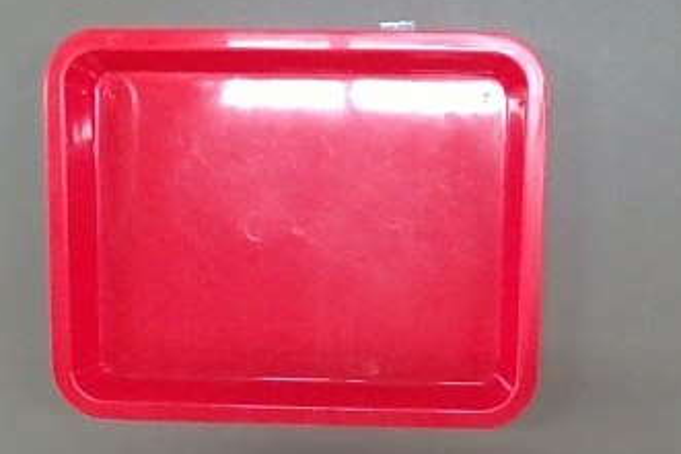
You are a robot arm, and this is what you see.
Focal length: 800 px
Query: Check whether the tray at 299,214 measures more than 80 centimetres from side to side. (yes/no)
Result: No.
